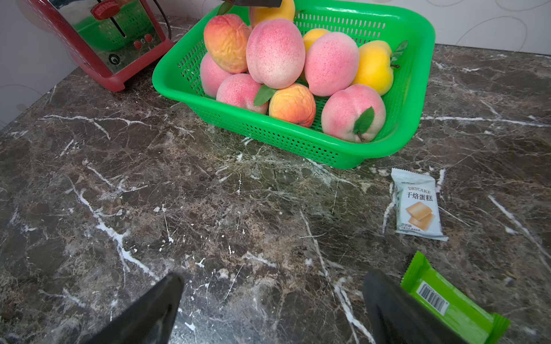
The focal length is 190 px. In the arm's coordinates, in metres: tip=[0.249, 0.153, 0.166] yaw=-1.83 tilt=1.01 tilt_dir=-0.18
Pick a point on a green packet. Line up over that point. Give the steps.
Green packet: at (479, 326)
Where the gripper would land: (291, 289)
Error right in the image ≈ 0.177 m
Error up in the image ≈ -0.028 m
Image right, in the arm's axes = (cos(yaw), sin(yaw)) = (cos(-1.83), sin(-1.83)) = (-0.256, -0.967)
Image up, in the arm's axes = (-sin(yaw), cos(yaw)) = (0.967, -0.256)
Move = error right · image right + error up · image up = 0.177 · (-0.256, -0.967) + (-0.028) · (0.967, -0.256) = (-0.072, -0.164) m
New position = tip + move = (0.249, 0.153) + (-0.072, -0.164) = (0.177, -0.011) m
Distance to move = √((-0.072)² + (-0.164)²) = 0.179 m
Lined up to begin with (within 0.02 m)? 0.179 ≥ 0.02, so no
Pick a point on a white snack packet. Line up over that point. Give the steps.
White snack packet: at (417, 215)
Where the gripper would land: (291, 289)
Error right in the image ≈ 0.157 m
Error up in the image ≈ 0.074 m
Image right, in the arm's axes = (cos(yaw), sin(yaw)) = (cos(-1.83), sin(-1.83)) = (-0.256, -0.967)
Image up, in the arm's axes = (-sin(yaw), cos(yaw)) = (0.967, -0.256)
Move = error right · image right + error up · image up = 0.157 · (-0.256, -0.967) + 0.074 · (0.967, -0.256) = (0.031, -0.171) m
New position = tip + move = (0.249, 0.153) + (0.031, -0.171) = (0.280, -0.018) m
Distance to move = √(0.031² + (-0.171)²) = 0.174 m
Lined up to begin with (within 0.02 m)? 0.174 ≥ 0.02, so no
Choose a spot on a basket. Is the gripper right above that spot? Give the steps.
Basket: at (368, 22)
Where the gripper would land: (291, 289)
Error right in the image ≈ 0.141 m
Error up in the image ≈ 0.350 m
Image right, in the arm's axes = (cos(yaw), sin(yaw)) = (cos(-1.83), sin(-1.83)) = (-0.256, -0.967)
Image up, in the arm's axes = (-sin(yaw), cos(yaw)) = (0.967, -0.256)
Move = error right · image right + error up · image up = 0.141 · (-0.256, -0.967) + 0.350 · (0.967, -0.256) = (0.302, -0.226) m
New position = tip + move = (0.249, 0.153) + (0.302, -0.226) = (0.551, -0.073) m
Distance to move = √(0.302² + (-0.226)²) = 0.377 m
Lined up (within 0.02 m)? 0.377 ≥ 0.02, so no
